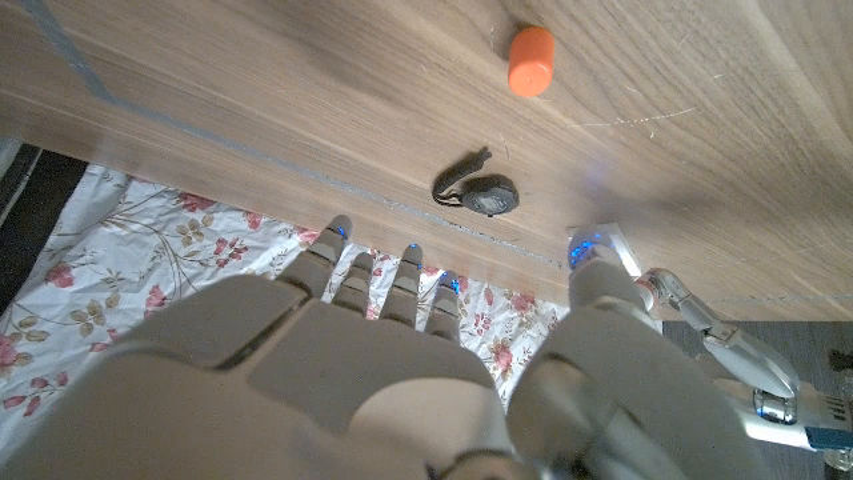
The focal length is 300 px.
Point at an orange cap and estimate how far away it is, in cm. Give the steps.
Location: (531, 48)
Edges: (509, 60), (551, 63)
Apparent span = √((551 - 509)² + (63 - 60)²) = 42 px
Real span ≈ 2.4 cm
Depth = focal length · real span / apparent span = 300 · 2.4 / 42 = 17.1 cm
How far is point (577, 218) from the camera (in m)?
0.385
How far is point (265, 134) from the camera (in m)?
0.326
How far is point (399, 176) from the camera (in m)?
0.362
